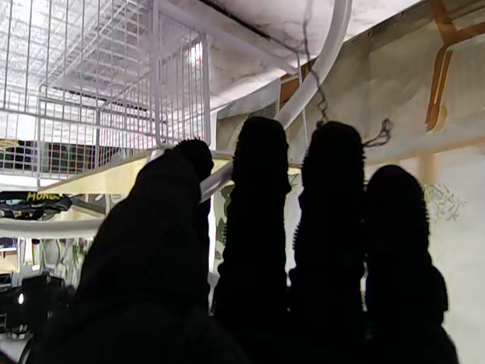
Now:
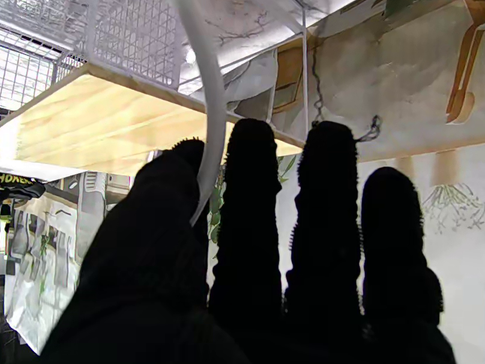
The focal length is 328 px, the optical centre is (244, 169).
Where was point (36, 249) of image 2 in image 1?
[68, 259]
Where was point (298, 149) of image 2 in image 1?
[297, 170]
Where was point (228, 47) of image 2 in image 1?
[238, 83]
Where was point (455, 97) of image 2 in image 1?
[432, 109]
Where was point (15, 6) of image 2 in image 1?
[68, 73]
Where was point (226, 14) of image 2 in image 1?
[234, 62]
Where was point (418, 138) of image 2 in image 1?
[403, 146]
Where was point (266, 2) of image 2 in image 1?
[267, 57]
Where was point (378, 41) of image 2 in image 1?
[367, 59]
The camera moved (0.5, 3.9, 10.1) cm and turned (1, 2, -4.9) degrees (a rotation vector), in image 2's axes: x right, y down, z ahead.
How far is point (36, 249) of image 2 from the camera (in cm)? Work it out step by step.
In image 1: (68, 259)
Lens distortion: small
Without the rotation = (68, 259) rotated by (-1, -2, 4.9) degrees = (45, 251)
Disparity in x = 45 − 36 = 9 px, too small to triangulate
Depth ≈ 232.6 cm
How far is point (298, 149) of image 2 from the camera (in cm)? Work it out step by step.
In image 1: (297, 170)
Lens distortion: small
Without the rotation = (297, 170) rotated by (-1, -2, 4.9) degrees = (285, 180)
Disparity in y = 180 − 149 = 31 px
Pixels from centre = 180 − 169 = 11 px
Depth = (focal length × move down − pixels from centre × move ahead) / disparity = (328 × 3.9 − 11 × 10.1) / 31 = (1279.2 − 111.1) / 31 = 1168.1 / 31 = 37.7 cm
